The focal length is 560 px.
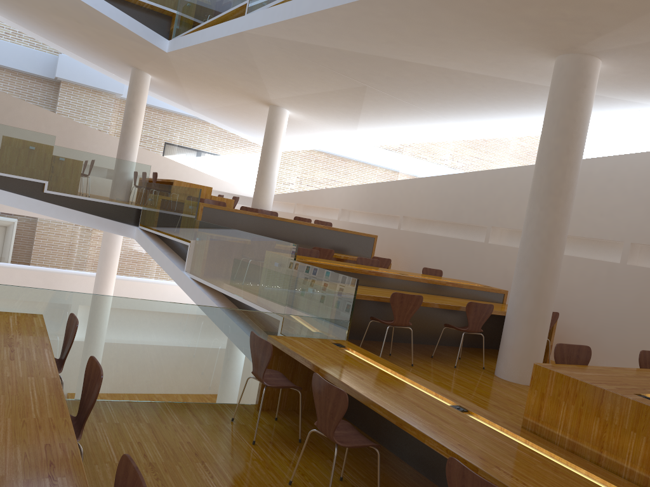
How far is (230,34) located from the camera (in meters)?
7.83

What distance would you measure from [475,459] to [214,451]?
68.7 inches

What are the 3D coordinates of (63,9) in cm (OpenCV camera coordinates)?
(-472, -424, 1018)

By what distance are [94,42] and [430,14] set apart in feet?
28.9

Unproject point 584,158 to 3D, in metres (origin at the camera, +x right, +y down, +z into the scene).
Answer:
(3.45, -1.13, 7.48)

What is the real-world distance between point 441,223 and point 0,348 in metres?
7.88

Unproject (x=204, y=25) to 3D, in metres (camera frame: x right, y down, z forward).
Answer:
(-1.92, -3.46, 8.94)

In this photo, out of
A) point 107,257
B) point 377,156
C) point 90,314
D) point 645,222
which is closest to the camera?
point 90,314

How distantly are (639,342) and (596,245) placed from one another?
1.40 meters

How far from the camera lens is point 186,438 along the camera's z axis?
12.2 feet

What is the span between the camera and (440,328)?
6847 millimetres

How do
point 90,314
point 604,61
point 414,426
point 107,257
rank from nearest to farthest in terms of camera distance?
1. point 414,426
2. point 90,314
3. point 604,61
4. point 107,257

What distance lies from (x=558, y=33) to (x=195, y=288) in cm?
529

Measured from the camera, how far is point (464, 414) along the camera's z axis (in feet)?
10.8

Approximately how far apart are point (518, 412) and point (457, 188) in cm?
539

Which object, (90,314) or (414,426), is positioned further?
(90,314)

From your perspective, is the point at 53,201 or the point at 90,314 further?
the point at 53,201

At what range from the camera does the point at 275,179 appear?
38.6 ft

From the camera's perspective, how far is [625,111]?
22.7 feet

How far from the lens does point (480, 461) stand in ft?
8.50

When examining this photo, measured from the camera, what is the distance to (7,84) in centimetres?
1299

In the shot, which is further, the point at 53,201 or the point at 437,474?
the point at 53,201

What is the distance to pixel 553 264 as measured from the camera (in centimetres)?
548
